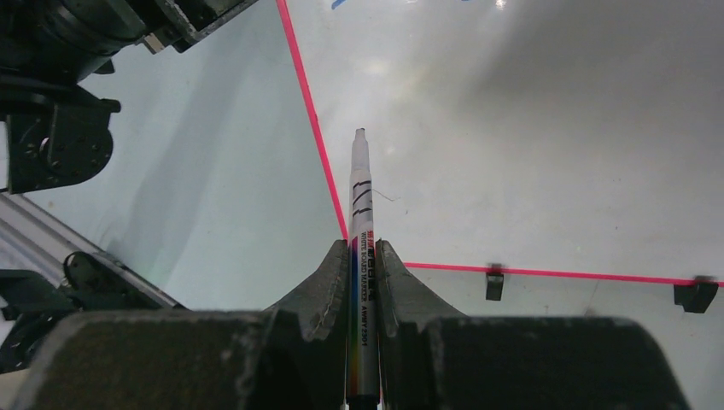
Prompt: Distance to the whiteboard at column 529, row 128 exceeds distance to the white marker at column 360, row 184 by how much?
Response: Roughly 7.0 cm.

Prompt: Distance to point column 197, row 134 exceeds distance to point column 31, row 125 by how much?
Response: Roughly 21.4 cm.

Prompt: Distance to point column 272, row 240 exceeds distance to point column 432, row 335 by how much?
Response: Roughly 36.7 cm.

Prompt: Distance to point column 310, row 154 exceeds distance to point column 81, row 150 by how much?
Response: Roughly 14.7 cm.

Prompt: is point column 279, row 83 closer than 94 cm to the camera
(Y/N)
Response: Y

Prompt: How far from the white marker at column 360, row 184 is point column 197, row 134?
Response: About 35.7 cm, straight-line.

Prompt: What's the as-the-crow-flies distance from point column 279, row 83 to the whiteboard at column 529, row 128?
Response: Roughly 29.6 cm in a straight line.

